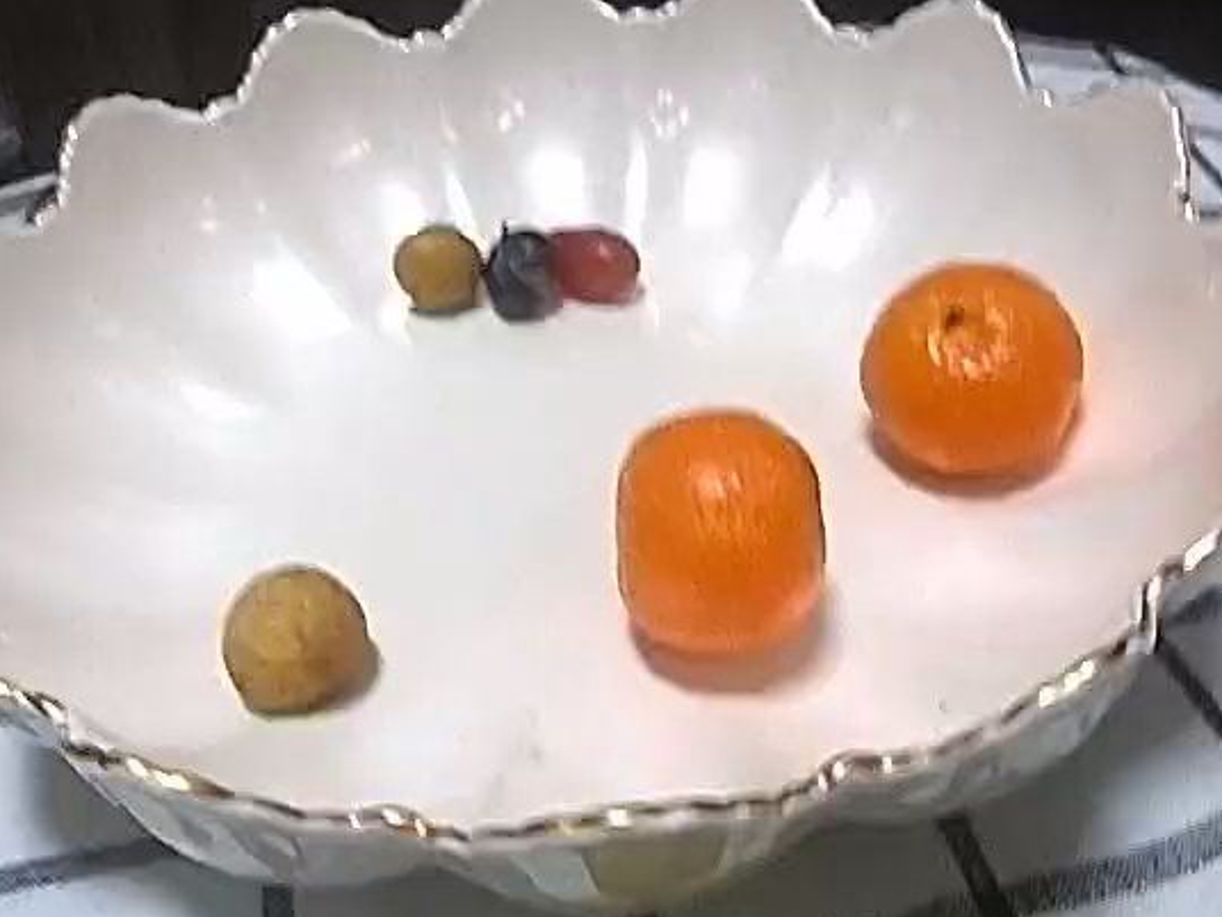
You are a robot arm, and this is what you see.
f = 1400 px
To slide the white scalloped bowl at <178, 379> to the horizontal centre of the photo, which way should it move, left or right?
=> Right.
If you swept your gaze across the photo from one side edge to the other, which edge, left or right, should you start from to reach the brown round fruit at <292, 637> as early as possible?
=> Left.
